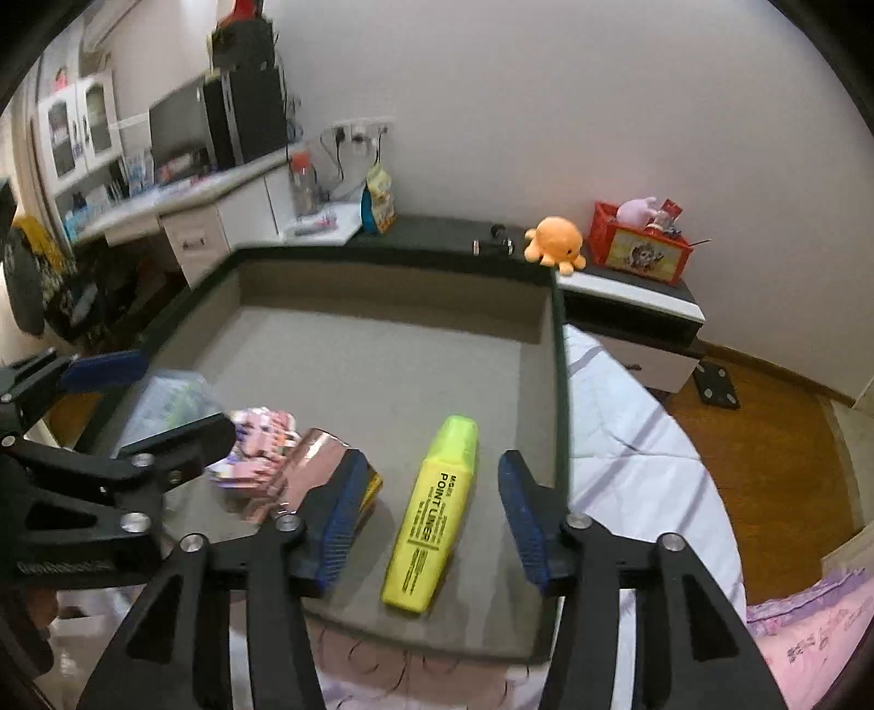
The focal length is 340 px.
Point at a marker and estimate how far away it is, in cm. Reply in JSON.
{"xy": [431, 513], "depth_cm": 13.7}
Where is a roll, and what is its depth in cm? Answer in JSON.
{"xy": [306, 464], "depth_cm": 13.5}
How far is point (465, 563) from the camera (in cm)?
13.8
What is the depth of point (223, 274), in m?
0.249
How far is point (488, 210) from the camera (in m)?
1.093
